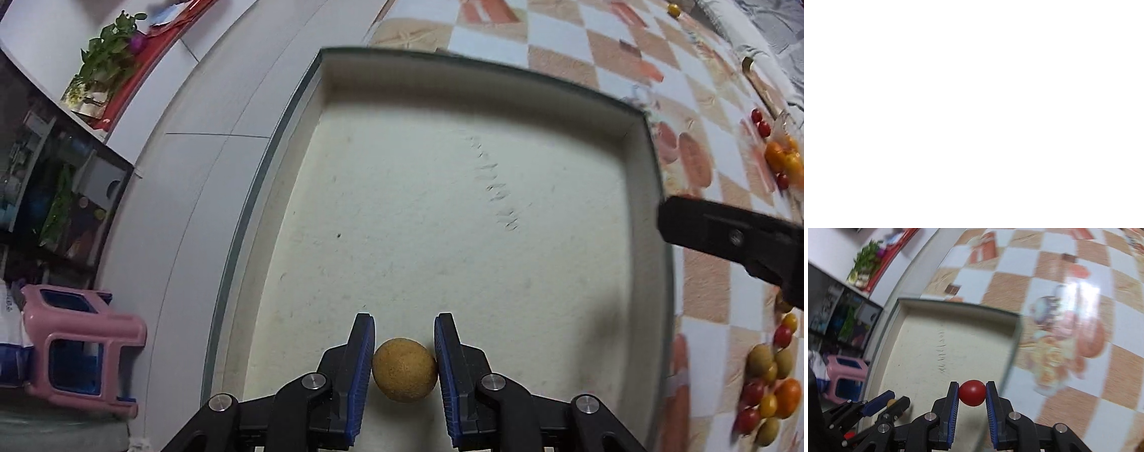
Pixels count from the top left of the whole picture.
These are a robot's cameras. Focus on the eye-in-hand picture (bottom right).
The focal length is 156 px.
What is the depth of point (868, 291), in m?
1.09
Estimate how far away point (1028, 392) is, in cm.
16.1
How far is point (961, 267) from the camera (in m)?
0.26
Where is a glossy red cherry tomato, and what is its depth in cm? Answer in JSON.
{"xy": [973, 393], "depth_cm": 10.7}
